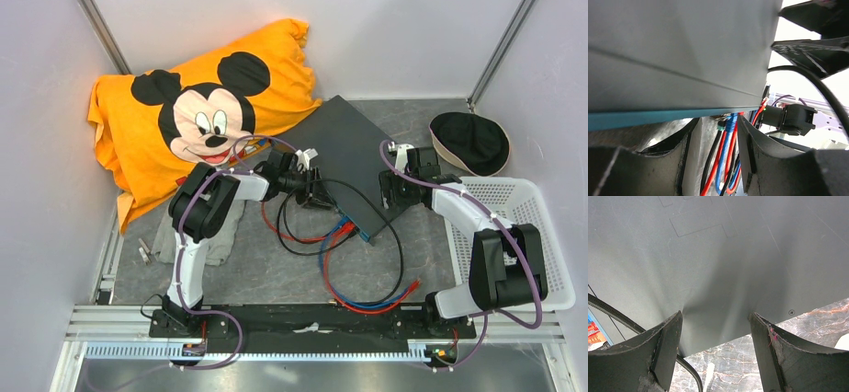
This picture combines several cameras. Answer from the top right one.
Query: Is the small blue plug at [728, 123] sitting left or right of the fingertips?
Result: right
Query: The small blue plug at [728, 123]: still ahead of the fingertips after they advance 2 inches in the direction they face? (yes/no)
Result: no
